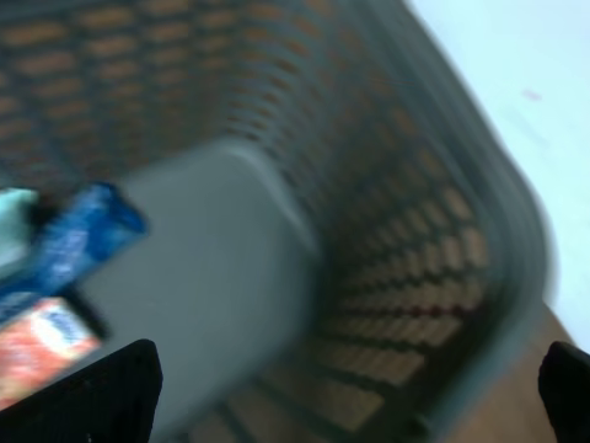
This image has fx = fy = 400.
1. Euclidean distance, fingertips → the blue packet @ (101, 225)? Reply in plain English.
The distance from the fingertips to the blue packet @ (101, 225) is 33.8 cm.
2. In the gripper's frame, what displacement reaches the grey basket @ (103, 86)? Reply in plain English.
Using the gripper's own axes, the move from the fingertips to the grey basket @ (103, 86) is 17.0 cm left, 3.6 cm up and 21.7 cm forward.
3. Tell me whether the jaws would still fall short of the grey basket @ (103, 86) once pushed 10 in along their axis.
Nope
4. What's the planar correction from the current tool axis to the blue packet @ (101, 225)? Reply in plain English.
The in-plane displacement from the gripper axis to the blue packet @ (101, 225) amounts to 21.9 cm left and 8.5 cm down.
